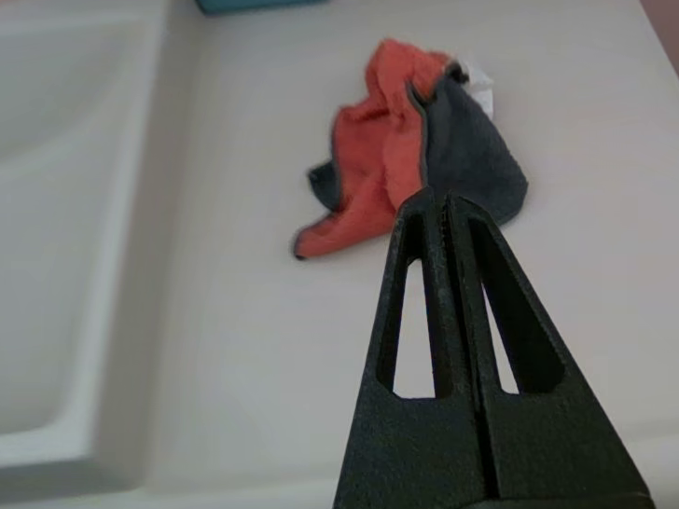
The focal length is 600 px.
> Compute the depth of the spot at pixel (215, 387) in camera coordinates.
0.375 metres
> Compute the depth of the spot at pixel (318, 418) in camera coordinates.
0.350 metres
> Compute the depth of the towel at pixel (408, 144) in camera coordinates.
0.410 metres
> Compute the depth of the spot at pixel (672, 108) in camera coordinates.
0.414 metres
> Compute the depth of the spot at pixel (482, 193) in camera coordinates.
0.393 metres
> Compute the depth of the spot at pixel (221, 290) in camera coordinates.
0.410 metres
